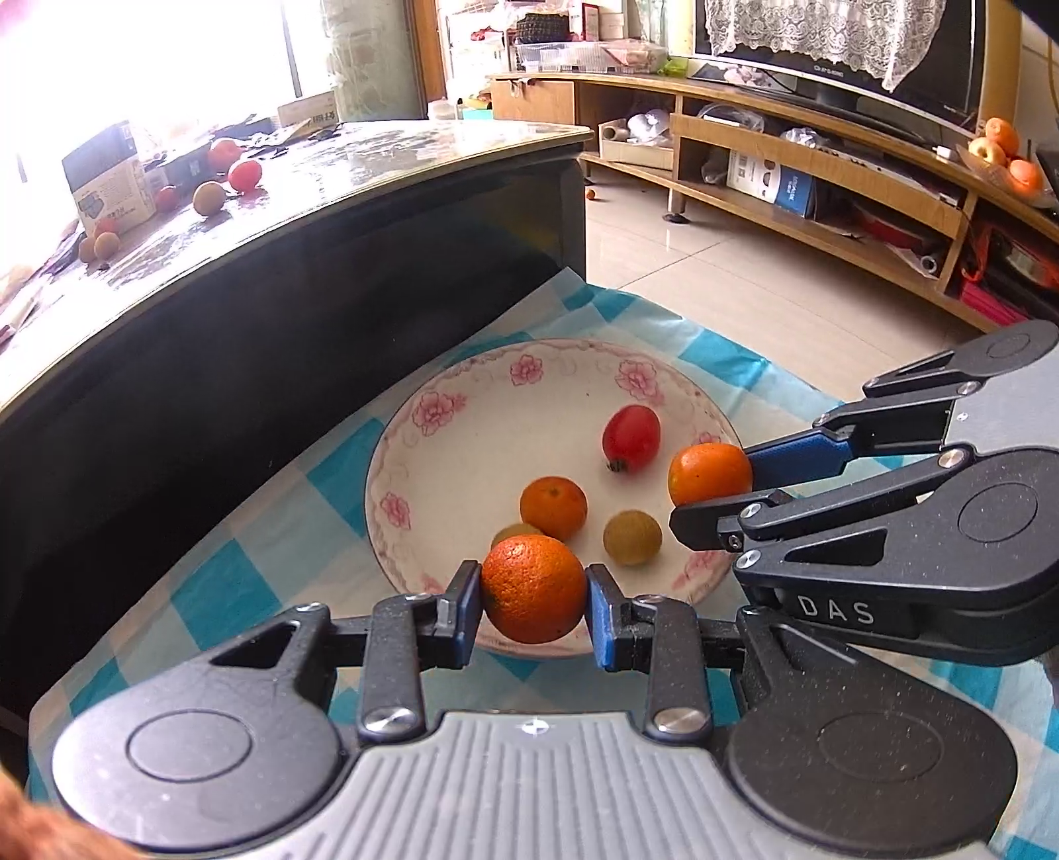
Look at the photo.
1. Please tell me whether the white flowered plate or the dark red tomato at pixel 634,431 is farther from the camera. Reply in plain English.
Of the white flowered plate and the dark red tomato at pixel 634,431, the one with the larger depth is the white flowered plate.
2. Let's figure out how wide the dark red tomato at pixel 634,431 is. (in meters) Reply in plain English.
The span of the dark red tomato at pixel 634,431 from edge to edge is 0.029 m.
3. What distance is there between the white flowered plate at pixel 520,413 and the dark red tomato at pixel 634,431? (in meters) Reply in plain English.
From the white flowered plate at pixel 520,413 to the dark red tomato at pixel 634,431 it is 0.070 m.
